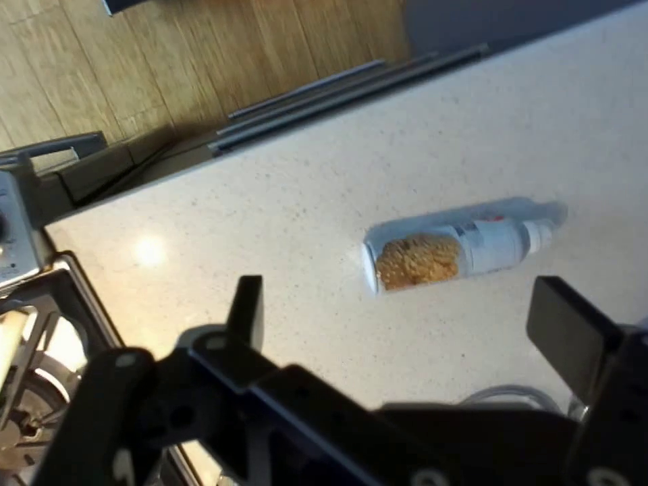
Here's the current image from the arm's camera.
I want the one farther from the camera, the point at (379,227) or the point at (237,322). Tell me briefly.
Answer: The point at (379,227) is farther.
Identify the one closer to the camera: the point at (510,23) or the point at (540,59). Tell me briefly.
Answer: The point at (540,59) is the nearer one.
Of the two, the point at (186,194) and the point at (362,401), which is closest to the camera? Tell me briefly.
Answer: The point at (186,194) is in front.
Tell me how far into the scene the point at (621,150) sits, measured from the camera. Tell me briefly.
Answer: It's about 53.0 cm away.
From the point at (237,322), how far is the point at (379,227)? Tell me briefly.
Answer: Approximately 40.8 cm.
